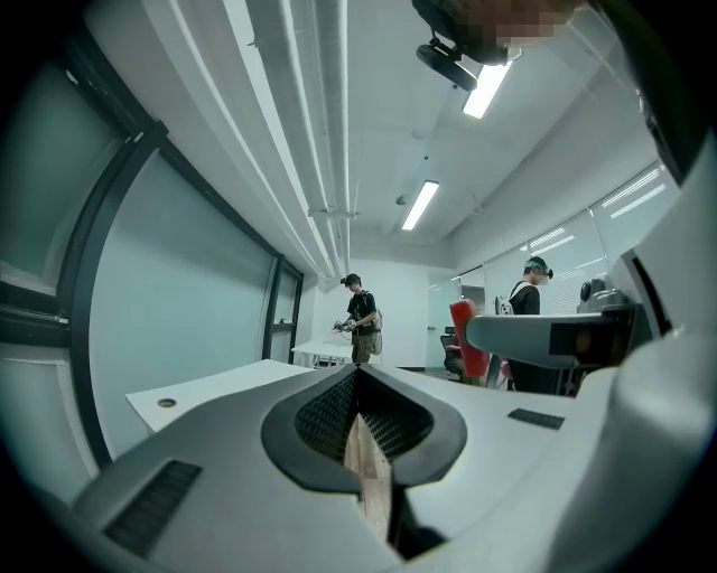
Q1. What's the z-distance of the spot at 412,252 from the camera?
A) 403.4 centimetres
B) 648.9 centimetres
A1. A

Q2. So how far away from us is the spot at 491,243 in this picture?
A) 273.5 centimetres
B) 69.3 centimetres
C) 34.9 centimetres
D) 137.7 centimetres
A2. A

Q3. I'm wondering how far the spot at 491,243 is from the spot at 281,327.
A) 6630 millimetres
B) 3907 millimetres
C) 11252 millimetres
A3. B

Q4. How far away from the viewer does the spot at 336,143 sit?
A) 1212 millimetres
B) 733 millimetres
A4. B

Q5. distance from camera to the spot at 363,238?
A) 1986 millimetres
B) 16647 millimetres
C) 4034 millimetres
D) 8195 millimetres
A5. C

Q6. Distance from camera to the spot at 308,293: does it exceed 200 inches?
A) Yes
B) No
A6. B

